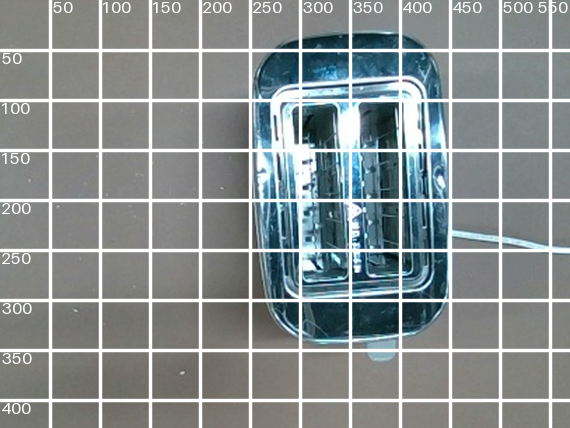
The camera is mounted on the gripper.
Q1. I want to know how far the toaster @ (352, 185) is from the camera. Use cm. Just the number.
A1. 43.6

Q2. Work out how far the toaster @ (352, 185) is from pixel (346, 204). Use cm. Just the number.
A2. 1.6

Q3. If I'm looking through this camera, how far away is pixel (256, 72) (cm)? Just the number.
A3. 43.3

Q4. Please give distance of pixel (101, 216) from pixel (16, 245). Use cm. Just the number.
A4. 10.6

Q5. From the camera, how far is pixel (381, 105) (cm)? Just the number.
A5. 44.4

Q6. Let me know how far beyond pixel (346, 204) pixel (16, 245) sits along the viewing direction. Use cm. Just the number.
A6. 16.9

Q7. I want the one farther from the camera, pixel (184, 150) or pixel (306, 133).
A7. pixel (184, 150)

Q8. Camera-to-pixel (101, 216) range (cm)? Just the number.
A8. 60.7

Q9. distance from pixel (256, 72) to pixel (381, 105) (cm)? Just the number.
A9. 10.3

